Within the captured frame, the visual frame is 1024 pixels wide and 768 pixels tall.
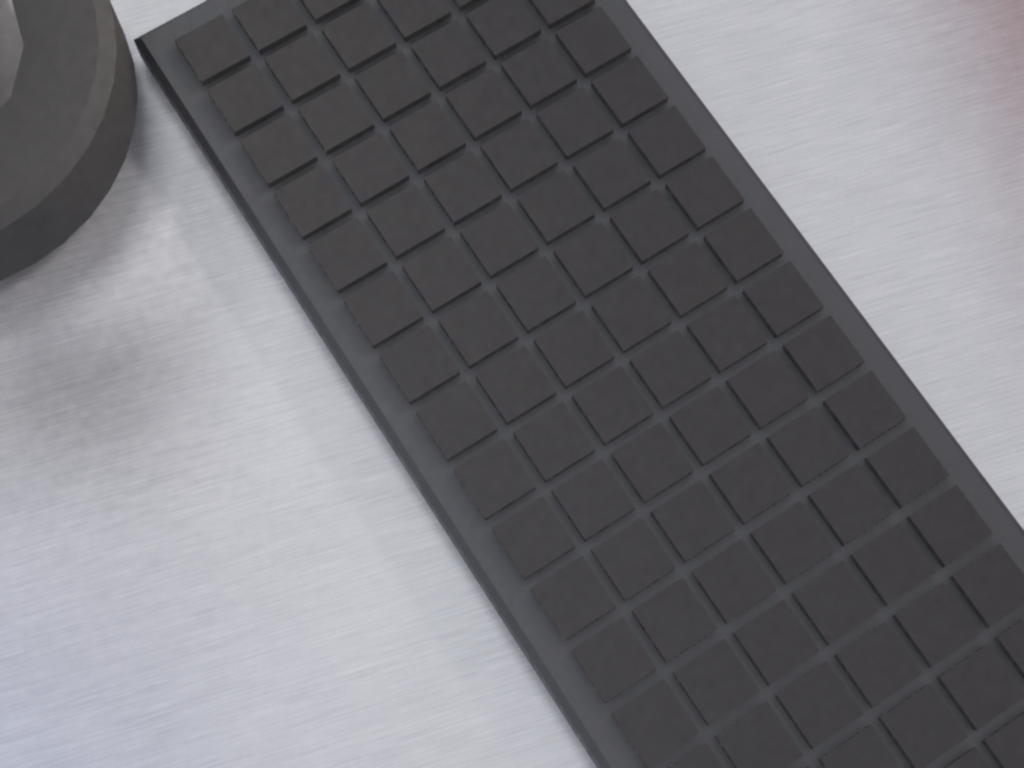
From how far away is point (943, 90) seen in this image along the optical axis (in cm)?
46.6

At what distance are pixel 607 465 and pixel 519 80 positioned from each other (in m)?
0.116

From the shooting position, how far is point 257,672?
0.411 metres

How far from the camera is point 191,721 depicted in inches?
16.04

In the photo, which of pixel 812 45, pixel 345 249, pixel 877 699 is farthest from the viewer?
pixel 812 45

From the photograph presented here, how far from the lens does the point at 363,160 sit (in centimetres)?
43.7

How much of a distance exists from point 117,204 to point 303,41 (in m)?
0.072

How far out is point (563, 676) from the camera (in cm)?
39.8

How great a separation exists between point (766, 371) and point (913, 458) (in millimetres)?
45

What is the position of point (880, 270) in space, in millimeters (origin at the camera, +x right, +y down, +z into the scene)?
(107, -33, 448)

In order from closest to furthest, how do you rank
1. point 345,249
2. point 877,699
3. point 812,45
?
1. point 877,699
2. point 345,249
3. point 812,45

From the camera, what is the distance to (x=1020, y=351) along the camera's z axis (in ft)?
1.449

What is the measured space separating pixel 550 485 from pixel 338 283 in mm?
81

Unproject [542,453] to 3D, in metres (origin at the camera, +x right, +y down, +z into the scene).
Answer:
(0.008, 0.019, 0.413)

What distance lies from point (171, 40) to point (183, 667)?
18.1cm

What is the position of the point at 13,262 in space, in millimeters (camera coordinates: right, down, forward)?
(-140, -34, 433)

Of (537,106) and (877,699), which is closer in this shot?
(877,699)

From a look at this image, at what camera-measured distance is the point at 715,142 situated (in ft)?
1.457

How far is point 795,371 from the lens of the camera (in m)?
0.424

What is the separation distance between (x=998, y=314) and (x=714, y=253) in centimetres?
8.6

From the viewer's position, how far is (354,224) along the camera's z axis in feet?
1.416

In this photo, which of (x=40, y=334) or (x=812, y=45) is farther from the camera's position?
(x=812, y=45)
